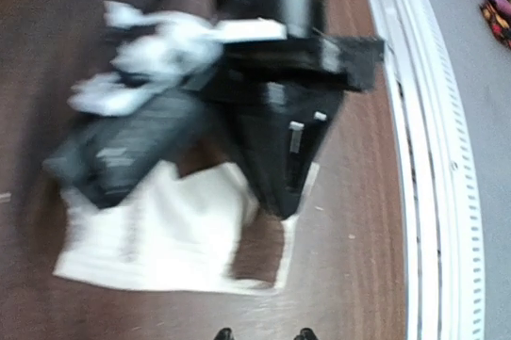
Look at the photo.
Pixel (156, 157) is 8.8 cm above the table.
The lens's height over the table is 18.3 cm.
